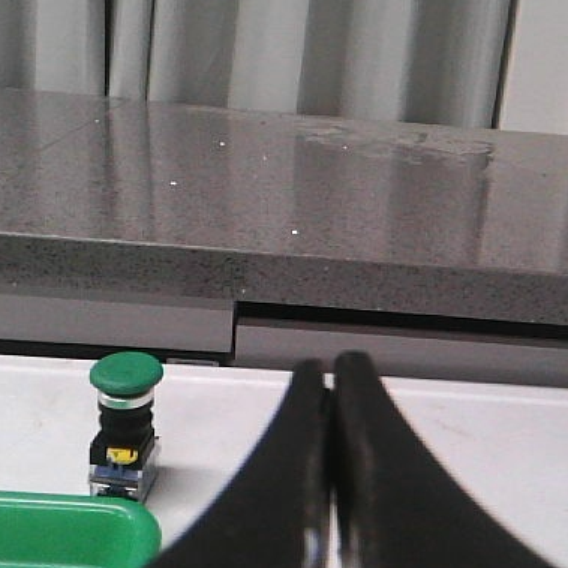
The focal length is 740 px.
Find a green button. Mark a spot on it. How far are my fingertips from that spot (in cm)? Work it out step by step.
Where the fingertips would meet: pixel (343, 413), depth ≈ 11.7 cm
Green button: pixel (125, 373), depth ≈ 39.7 cm
Ahead = object depth − fingertip depth = 39.7 − 11.7 = 28.0 cm
Right of the fingertips ≈ -11.0 cm
Down from the fingertips ≈ 5.6 cm
Total distance = √(ahead² + right² + down²) = √(28.0² + (-11.0)² + 5.6²) = 30.6 cm
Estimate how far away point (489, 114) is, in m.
1.165
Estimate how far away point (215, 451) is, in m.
0.465
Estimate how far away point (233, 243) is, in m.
0.545
